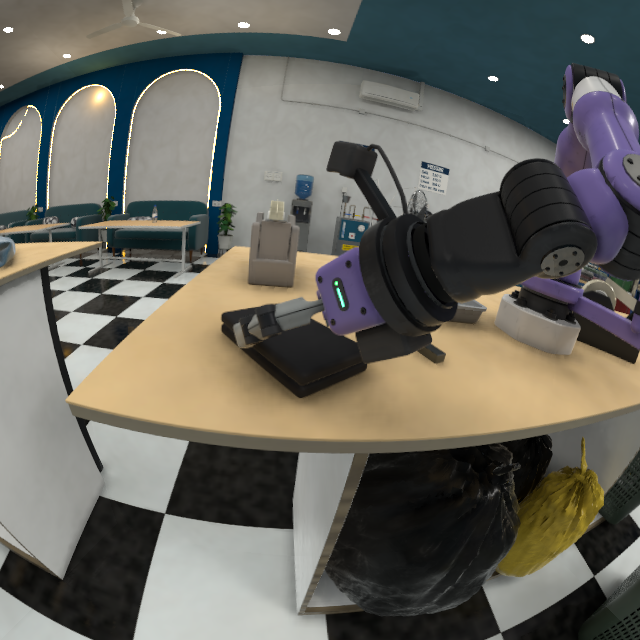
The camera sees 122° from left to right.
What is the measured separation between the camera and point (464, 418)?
0.200m

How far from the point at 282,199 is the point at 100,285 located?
9.786 ft

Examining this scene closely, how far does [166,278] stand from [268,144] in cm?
266.4

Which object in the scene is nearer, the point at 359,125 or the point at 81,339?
the point at 81,339

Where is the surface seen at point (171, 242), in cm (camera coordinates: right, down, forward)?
(-209.6, -109.4, 379.6)

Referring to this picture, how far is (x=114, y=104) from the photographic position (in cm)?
343.5

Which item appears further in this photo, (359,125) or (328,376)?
(359,125)

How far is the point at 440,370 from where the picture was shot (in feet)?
0.879

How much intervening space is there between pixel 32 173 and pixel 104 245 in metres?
2.643

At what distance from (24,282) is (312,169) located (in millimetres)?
4538

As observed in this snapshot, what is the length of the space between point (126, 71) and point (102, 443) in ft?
19.140

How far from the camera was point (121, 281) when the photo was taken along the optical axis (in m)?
2.811

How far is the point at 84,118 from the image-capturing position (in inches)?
134.31

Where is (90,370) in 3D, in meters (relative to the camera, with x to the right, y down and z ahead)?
(-1.294, 0.285, 1.336)

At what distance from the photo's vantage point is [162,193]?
4.213 metres

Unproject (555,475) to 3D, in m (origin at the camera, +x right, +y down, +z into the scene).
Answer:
(0.627, 0.414, 0.551)

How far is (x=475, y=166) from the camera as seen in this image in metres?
4.415

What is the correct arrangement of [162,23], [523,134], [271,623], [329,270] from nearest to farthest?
[329,270] → [271,623] → [162,23] → [523,134]

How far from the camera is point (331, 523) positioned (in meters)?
0.310

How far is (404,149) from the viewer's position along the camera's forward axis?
427.3cm

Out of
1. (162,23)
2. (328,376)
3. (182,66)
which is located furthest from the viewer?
(182,66)

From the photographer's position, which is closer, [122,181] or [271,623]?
[271,623]

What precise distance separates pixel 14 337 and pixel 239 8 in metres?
4.151
